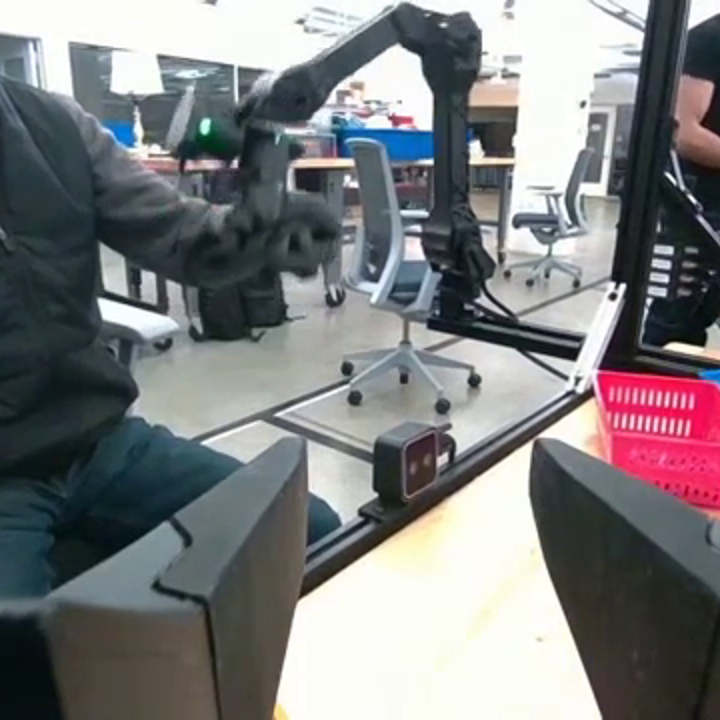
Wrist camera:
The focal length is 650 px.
<question>how far left or right do the fingers have to go to be in line with the red basket @ (697, 447)
(Unit: centimeters) Use a full sentence.</question>
<answer>The left/right gap between the gripper fingers and the red basket @ (697, 447) measures 23.5 centimeters to the right.</answer>
<question>In the direction the gripper is pointing, how far off is the red basket @ (697, 447) (centimeters)? Use a full sentence.</question>
<answer>Ignoring sideways offset, the red basket @ (697, 447) is ahead of the fingertips along the gripper's axis by 33.1 centimeters.</answer>
